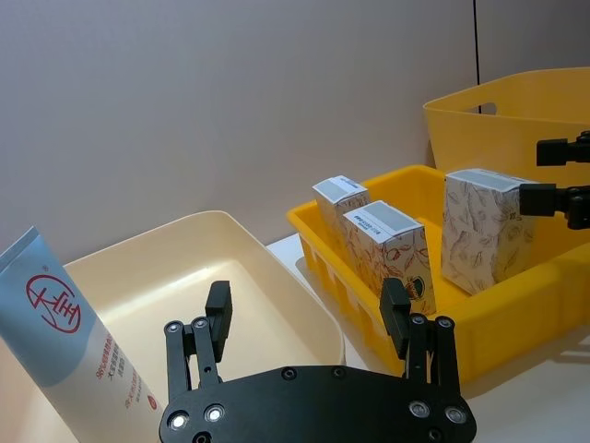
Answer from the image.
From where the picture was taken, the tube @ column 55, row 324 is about 19.0 cm away.
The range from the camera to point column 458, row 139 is 46.2 cm.
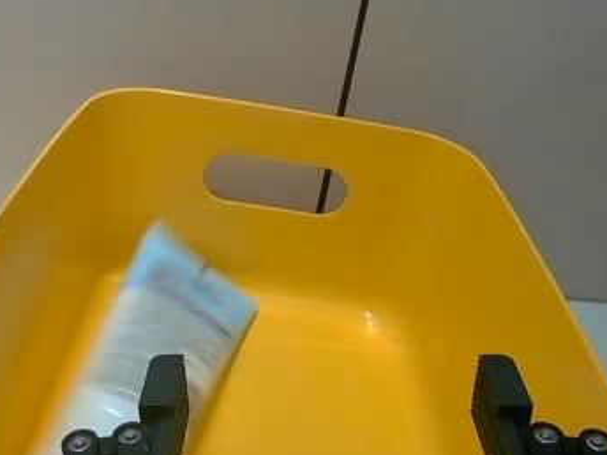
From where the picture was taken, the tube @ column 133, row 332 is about 32.8 cm away.
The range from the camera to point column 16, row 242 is 25.7 cm.
